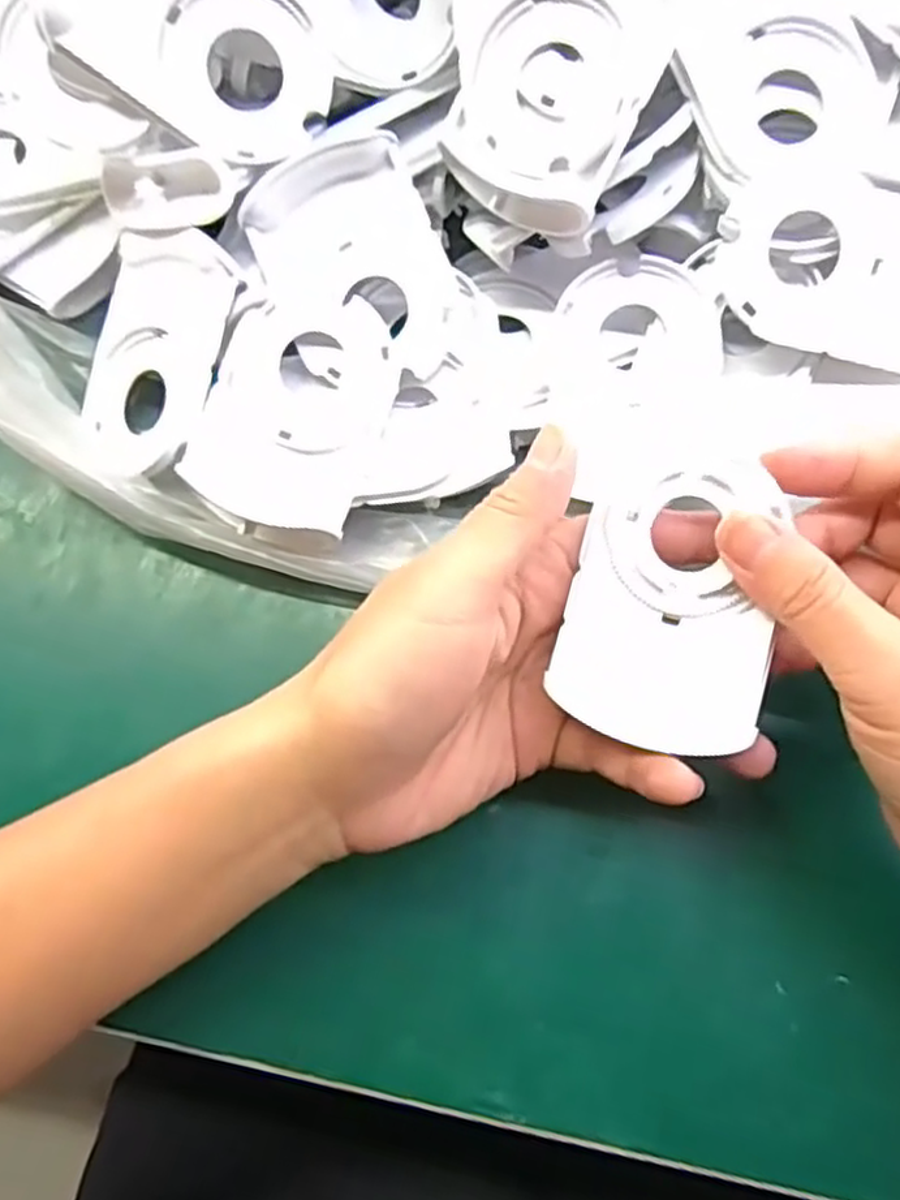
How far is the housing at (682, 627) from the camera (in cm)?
24.0
